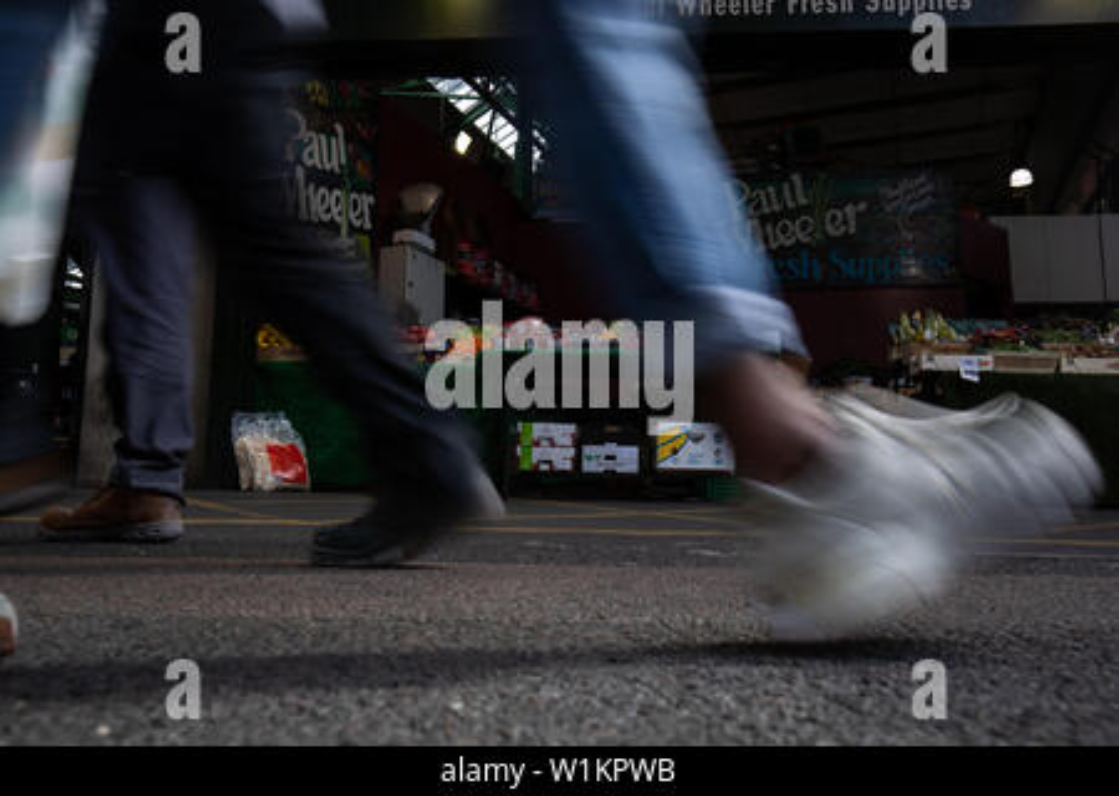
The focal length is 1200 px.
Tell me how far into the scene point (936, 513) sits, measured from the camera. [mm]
1310mm
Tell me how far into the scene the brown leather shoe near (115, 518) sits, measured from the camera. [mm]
2403mm
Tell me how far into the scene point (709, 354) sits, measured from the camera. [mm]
1298mm
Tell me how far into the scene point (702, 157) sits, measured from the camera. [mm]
1347mm
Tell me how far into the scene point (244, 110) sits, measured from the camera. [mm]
1649mm
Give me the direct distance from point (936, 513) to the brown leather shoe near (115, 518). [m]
1.703m
